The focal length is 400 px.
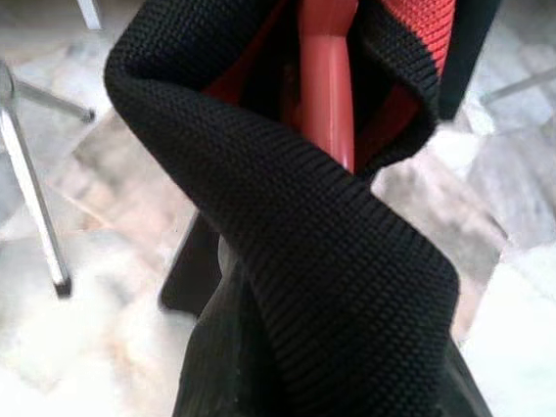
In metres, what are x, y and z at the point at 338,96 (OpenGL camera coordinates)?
(0.011, 0.020, -0.072)

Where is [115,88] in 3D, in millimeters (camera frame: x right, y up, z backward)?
(-26, 19, -63)

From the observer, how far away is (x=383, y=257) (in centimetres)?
5.6

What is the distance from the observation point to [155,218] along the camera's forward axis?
0.839 m

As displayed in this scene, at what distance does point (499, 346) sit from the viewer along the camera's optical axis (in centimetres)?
76.2

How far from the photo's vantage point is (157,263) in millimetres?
787

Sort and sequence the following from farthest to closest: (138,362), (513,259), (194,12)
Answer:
(513,259), (138,362), (194,12)

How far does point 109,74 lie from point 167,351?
720 millimetres

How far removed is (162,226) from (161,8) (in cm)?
80.5

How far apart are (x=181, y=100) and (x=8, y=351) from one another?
82.2 centimetres

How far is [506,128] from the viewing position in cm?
105.8

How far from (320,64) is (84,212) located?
0.872 m

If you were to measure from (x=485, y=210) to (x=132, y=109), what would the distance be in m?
0.992

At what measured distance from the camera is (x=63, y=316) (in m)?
0.722

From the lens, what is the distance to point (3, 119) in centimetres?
61.1

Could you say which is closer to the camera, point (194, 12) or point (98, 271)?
point (194, 12)

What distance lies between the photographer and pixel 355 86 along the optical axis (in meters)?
0.077

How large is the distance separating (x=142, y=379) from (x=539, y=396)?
71.7cm

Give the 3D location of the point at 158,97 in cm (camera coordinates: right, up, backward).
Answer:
(-1.9, 1.7, -6.1)

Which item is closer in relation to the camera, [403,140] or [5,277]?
[403,140]

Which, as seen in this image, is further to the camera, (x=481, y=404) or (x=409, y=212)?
(x=409, y=212)

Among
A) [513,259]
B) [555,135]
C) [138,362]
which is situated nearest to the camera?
[138,362]

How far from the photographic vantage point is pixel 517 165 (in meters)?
0.994
